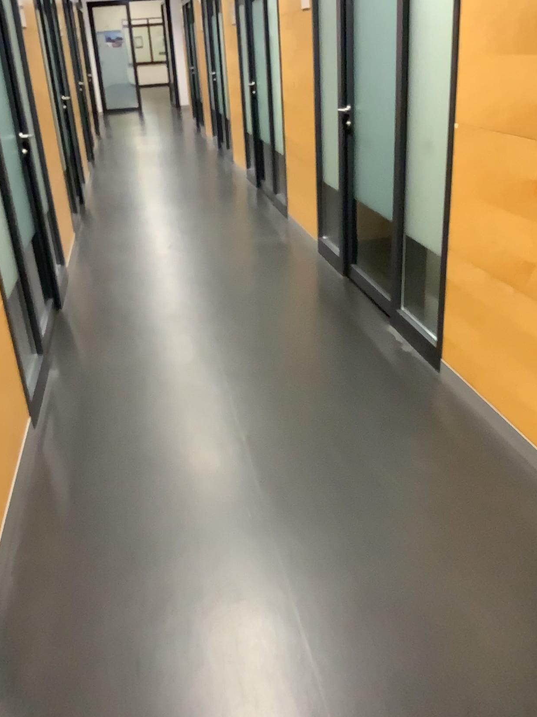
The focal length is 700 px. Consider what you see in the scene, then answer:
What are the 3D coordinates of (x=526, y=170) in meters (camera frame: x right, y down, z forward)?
(0.83, -0.60, 2.27)

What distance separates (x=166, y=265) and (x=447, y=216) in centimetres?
255

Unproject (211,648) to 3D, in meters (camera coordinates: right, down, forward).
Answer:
(-0.15, 0.75, 1.80)

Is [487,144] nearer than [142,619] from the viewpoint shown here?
No

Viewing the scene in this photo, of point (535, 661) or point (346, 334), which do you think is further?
point (346, 334)

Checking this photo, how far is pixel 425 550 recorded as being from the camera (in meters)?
2.10

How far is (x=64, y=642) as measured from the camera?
1848mm

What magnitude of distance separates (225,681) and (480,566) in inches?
31.7

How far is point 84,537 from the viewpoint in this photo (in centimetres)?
225

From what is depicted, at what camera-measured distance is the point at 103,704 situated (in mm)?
1663

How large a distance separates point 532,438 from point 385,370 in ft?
2.98

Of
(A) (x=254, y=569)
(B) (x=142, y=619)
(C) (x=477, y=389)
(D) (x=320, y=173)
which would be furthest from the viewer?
(D) (x=320, y=173)

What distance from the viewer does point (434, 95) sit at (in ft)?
9.61

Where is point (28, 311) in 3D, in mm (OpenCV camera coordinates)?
(-1123, -221, 3285)

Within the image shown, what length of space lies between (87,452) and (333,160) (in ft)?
9.41

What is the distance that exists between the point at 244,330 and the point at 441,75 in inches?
62.9

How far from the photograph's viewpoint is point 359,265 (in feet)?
15.3

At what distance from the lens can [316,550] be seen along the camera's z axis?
2.13 metres

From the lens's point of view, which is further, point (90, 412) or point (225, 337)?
point (225, 337)

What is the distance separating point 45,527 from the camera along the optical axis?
7.58 ft

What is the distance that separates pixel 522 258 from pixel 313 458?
3.33 feet

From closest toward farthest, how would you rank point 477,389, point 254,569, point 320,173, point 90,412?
point 254,569, point 477,389, point 90,412, point 320,173

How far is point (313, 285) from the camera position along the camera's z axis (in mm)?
4435
